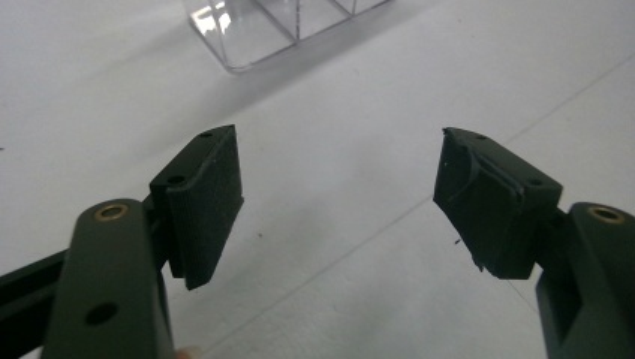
In this image, is pixel (x=238, y=57) over 300 mm away from the camera?
no
Between pixel (x=405, y=340) and pixel (x=78, y=126), how much farther out is the latter? (in mm)
34
I want to know how far pixel (x=364, y=205) is from the camera. (in mm)
146
What distance separates pixel (x=340, y=280) from the camera? (in mm)
130
